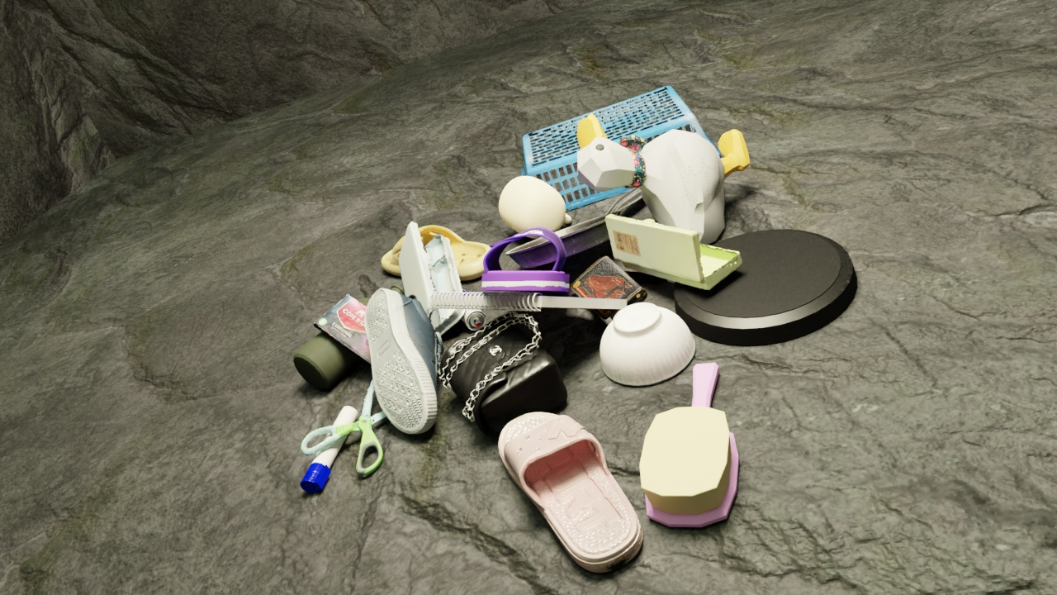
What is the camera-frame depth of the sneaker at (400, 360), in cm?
102.3
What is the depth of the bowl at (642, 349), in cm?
92.8
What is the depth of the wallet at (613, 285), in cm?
106.4
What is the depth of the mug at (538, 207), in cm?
129.5
